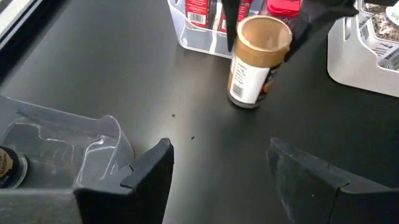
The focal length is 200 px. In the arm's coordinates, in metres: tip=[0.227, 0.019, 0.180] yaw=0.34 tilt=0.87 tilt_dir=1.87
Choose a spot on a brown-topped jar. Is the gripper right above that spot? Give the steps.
Brown-topped jar: at (255, 61)
Where the gripper would land: (203, 194)
Error right in the picture: about 0.050 m
Error up in the picture: about 0.113 m
Picture right, in the arm's axes = (cos(yaw), sin(yaw)) = (cos(0.34), sin(0.34)) = (0.943, 0.333)
Picture up, in the arm's axes = (-sin(yaw), cos(yaw)) = (-0.333, 0.943)
Move = error right * picture right + error up * picture up = 0.050 * (0.943, 0.333) + 0.113 * (-0.333, 0.943) = (0.010, 0.123) m
New position = tip + move = (0.227, 0.019) + (0.010, 0.123) = (0.237, 0.142) m
Distance to move = sqrt(0.010^2 + 0.123^2) = 0.123 m
Lined up (within 0.02 m)? 0.123 >= 0.02, so no
